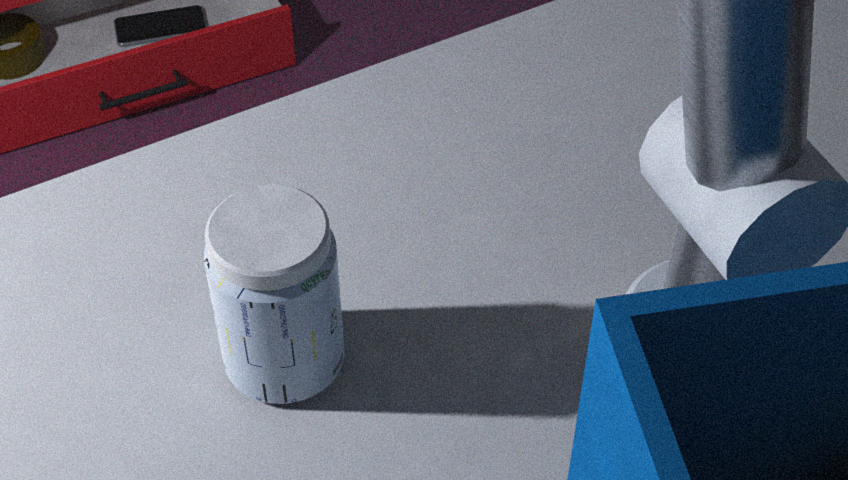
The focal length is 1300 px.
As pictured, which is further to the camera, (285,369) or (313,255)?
(285,369)

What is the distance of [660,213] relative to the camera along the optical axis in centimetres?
86.3

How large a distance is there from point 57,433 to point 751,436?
389 mm

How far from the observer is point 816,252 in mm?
673

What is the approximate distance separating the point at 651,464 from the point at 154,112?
1.667 meters

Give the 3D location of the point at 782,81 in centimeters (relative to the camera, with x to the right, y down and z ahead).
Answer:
(15.9, -7.0, 57.6)

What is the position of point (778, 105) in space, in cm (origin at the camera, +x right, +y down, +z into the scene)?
(16.0, -6.1, 58.8)

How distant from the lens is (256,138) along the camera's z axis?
0.910 metres

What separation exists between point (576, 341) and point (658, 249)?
9.5 cm

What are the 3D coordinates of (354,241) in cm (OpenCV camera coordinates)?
(-4.5, 0.1, 84.6)

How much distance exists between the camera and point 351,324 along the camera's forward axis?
80.1cm

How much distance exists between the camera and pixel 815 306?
1.782 ft

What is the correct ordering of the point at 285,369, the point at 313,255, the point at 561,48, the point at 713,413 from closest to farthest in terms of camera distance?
the point at 713,413, the point at 313,255, the point at 285,369, the point at 561,48

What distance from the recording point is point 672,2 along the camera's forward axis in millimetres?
1011

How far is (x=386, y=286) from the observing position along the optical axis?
0.821 metres

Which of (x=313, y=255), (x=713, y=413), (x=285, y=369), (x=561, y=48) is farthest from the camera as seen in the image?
(x=561, y=48)

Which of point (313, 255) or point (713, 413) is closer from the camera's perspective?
point (713, 413)

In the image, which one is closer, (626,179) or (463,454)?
(463,454)

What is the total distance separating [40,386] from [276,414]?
142 millimetres

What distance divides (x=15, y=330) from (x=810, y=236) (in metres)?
0.470

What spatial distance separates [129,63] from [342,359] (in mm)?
1299

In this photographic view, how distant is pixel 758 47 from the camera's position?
21.87 inches

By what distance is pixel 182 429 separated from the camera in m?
0.750
